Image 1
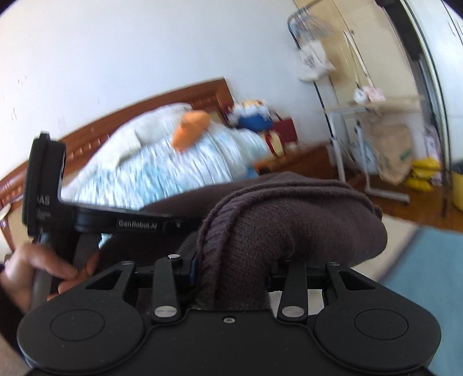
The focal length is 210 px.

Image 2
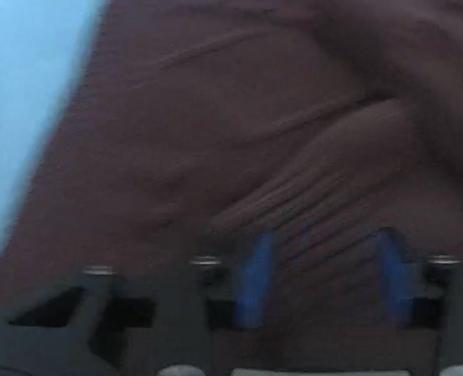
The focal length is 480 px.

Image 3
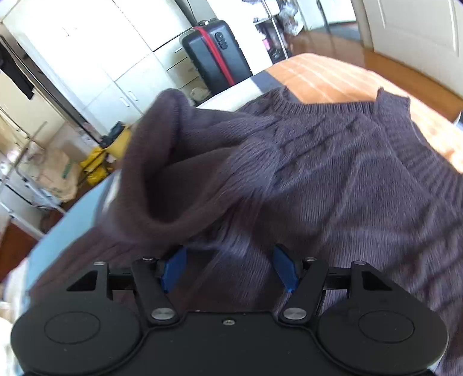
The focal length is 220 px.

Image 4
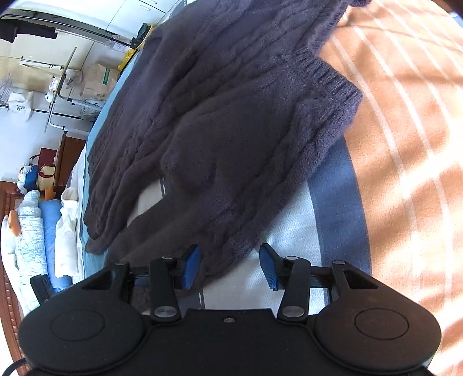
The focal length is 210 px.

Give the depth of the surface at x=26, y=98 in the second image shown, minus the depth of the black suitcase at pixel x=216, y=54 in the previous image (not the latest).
-60.6 cm

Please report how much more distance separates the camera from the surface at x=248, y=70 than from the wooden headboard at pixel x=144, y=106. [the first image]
roughly 22.1 cm

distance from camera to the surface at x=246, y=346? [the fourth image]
roughly 4.5 cm

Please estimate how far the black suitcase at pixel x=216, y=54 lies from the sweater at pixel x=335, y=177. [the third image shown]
roughly 90.7 cm

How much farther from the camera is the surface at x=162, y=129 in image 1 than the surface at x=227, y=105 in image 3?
41.3 cm

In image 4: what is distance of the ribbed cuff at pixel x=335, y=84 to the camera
roughly 12.4 cm

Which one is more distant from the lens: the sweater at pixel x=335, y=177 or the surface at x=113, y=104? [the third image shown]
the surface at x=113, y=104

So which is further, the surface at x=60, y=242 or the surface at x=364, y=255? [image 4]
the surface at x=60, y=242

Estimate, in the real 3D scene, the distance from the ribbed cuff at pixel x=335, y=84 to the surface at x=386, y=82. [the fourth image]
roughly 3.9 cm

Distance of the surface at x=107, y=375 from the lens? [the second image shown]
roughly 6.5 cm

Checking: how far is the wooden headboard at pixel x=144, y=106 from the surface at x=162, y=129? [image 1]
roughly 36.8 cm

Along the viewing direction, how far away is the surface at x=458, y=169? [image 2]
roughly 20.6 cm

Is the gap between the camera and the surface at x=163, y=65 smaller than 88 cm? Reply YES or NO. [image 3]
NO

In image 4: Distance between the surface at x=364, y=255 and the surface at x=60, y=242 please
roughly 106.6 cm

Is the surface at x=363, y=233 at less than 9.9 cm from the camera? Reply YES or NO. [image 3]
NO

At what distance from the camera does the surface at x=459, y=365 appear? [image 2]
roughly 6.2 cm

